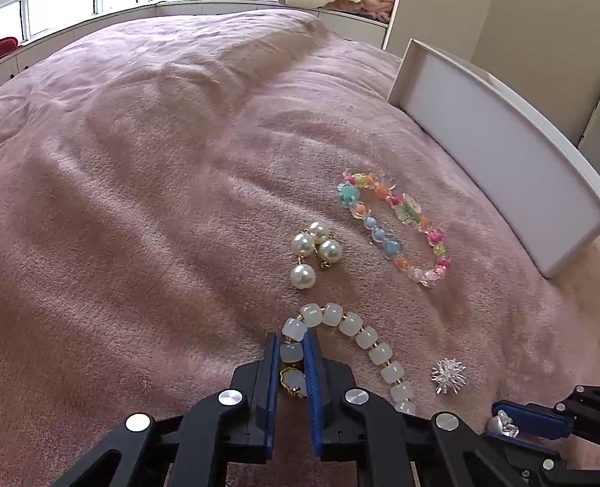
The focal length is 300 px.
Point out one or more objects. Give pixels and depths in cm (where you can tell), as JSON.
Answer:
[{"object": "multicoloured bead bracelet", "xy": [393, 230]}, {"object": "spiky silver earring", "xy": [449, 377], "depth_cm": 12.9}, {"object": "white bead bracelet", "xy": [359, 334]}, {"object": "pink plush blanket", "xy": [99, 234], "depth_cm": 12.0}, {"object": "gold-rimmed pendant", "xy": [289, 381], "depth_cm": 10.7}, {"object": "white open box", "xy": [500, 147], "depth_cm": 22.7}]

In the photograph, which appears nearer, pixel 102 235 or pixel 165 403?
pixel 165 403

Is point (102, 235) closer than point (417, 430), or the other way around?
point (417, 430)

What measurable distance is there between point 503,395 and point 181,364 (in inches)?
6.98

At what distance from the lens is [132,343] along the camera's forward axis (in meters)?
0.098

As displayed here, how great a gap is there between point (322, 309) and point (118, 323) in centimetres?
8.9

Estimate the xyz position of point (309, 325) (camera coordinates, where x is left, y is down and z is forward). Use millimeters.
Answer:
(-4, 35, 124)

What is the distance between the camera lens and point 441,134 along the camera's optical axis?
298 millimetres

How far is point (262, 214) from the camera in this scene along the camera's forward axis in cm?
15.6

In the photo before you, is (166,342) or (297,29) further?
(297,29)

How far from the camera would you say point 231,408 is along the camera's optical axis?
0.069 metres

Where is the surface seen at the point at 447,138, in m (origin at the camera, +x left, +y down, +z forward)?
(-0.168, -0.122, 0.292)

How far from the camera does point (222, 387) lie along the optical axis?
98 mm

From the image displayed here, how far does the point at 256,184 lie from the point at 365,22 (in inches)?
62.36

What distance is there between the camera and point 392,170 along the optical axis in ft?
0.700

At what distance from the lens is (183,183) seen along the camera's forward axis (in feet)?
0.533

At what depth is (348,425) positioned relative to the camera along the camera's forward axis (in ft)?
0.222

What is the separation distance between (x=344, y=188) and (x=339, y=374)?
0.383 feet
